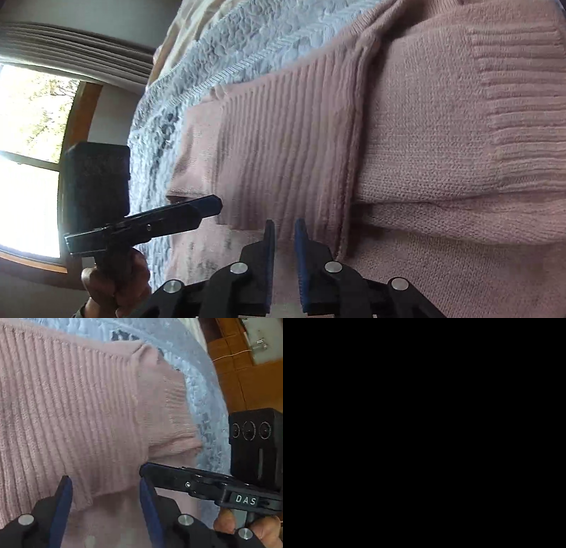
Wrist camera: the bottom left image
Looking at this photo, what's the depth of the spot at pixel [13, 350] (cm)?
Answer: Its depth is about 11.9 cm.
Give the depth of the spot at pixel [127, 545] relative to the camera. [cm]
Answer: Estimated at 18.9 cm.
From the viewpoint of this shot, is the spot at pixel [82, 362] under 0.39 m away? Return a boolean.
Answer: True
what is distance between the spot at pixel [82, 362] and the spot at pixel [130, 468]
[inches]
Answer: The distance is about 4.6 in.
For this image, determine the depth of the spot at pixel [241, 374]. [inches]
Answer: That's 60.5 in.
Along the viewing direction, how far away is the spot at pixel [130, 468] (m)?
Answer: The depth is 0.213 m.
